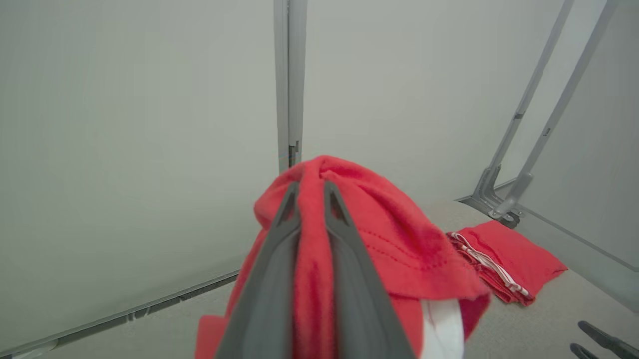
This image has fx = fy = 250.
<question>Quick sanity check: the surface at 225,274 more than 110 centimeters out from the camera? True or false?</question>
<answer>False</answer>
